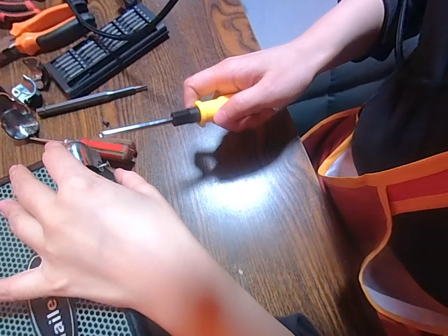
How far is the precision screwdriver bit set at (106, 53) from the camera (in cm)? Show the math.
Edge pixels: (56, 85), (153, 14)
Actual size parallel to the image plane ≈ 15.9 cm
Size in the image = sqrt((153 - 56)^2 + (85 - 14)^2) = 120 px
Focal length ≈ 250 px
Distance = focal length * actual size / size in the image = 250 * 15.9 / 120 = 33.1 cm
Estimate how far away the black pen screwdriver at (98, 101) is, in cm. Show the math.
Edge pixels: (37, 114), (147, 87)
Actual size parallel to the image plane ≈ 14.2 cm
Size in the image = sqrt((147 - 37)^2 + (114 - 87)^2) = 113 px
Distance = focal length * actual size / size in the image = 250 * 14.2 / 113 = 31.4 cm
